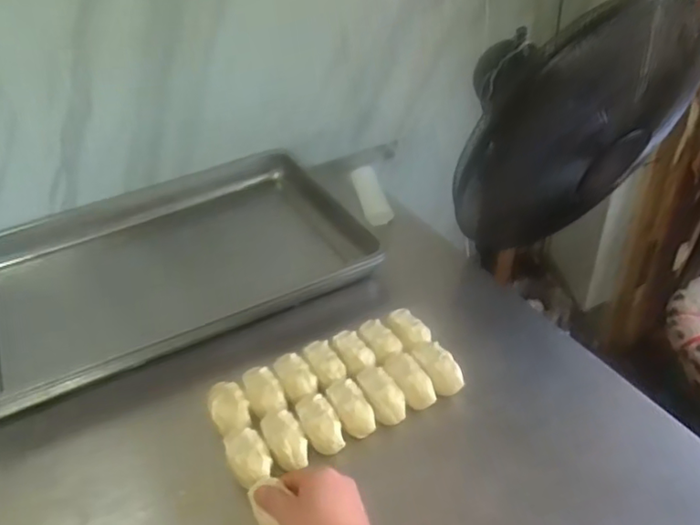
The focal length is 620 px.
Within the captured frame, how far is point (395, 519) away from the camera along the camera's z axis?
2.101ft

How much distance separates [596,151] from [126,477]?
73.8 centimetres

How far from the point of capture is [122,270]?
113.2 centimetres

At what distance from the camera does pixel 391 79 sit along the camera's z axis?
119.8cm

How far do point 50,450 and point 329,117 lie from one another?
742 mm

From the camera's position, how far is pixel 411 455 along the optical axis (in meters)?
0.696

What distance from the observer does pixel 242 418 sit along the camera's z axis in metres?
0.712

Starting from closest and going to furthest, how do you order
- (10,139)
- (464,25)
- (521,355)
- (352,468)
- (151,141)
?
(352,468) < (521,355) < (10,139) < (151,141) < (464,25)

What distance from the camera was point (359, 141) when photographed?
1.228 m

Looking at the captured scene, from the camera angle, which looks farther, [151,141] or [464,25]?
[464,25]

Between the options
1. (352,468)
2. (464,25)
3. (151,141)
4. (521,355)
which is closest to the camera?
(352,468)

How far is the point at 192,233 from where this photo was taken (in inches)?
46.04

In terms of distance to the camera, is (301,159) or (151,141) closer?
(151,141)

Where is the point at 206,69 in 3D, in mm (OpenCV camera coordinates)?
(-238, -320, 1020)

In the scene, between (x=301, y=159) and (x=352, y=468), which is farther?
(x=301, y=159)

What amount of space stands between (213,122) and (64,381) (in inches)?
20.15

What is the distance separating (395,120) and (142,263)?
22.31 inches

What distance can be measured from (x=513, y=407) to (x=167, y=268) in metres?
0.714

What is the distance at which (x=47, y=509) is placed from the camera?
2.179ft

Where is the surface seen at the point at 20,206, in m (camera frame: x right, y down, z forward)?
(-0.543, -0.092, 1.005)

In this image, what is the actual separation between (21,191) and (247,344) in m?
0.458

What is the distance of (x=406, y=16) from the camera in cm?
114.6

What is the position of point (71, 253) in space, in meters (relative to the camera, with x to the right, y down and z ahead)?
(-0.489, -0.016, 1.072)
